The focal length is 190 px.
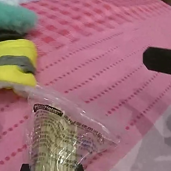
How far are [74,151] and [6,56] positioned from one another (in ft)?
0.37

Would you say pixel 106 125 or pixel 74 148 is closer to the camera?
pixel 74 148

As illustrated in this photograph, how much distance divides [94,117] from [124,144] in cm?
3.3

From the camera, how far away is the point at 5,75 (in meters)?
0.15

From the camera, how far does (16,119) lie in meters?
0.15

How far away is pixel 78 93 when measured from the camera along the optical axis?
6.91 inches

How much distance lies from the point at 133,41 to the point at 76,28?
0.08 m

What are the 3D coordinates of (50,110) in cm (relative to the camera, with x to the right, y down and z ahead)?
(-2.4, 1.7, 12.6)

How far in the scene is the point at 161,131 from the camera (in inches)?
6.31

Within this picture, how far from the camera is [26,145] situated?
0.13 meters

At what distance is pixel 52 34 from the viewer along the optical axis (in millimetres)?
244

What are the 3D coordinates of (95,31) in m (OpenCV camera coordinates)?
(0.016, -0.078, 0.265)

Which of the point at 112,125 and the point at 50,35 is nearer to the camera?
the point at 112,125

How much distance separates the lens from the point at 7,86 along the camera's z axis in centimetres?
15.1

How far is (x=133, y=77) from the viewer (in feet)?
0.67

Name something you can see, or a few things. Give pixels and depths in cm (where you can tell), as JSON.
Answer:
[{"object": "teal fluffy puff", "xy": [5, 17], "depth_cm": 18.1}, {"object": "grey band", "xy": [9, 66]}]

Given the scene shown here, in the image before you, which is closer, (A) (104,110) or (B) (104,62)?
(A) (104,110)

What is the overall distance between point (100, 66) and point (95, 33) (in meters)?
0.07
